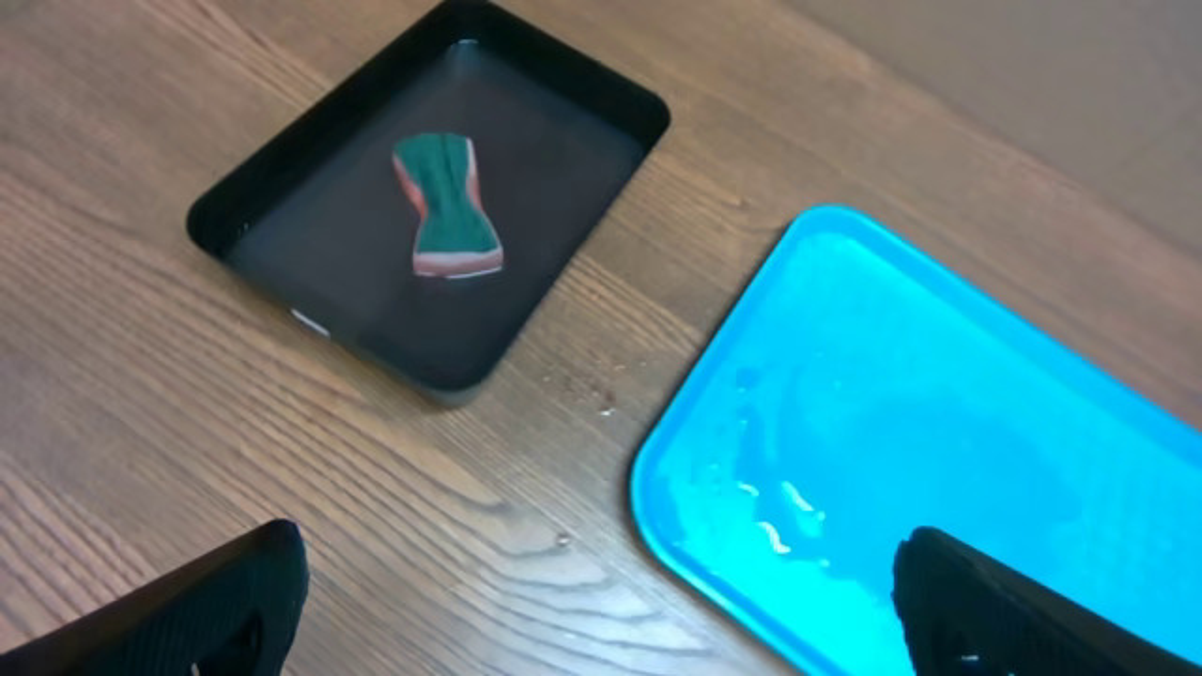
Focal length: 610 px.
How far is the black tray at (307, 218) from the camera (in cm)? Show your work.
True size ≈ 18.1 cm
Edge pixels: (326, 99), (562, 269)
Size in the image = sqrt((562 - 326)^2 + (269 - 99)^2) = 291 px
Distance = focal length * true size / size in the image = 610 * 18.1 / 291 = 37.9 cm
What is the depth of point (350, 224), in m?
0.378
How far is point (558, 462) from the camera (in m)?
0.343
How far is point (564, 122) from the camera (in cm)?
45.1
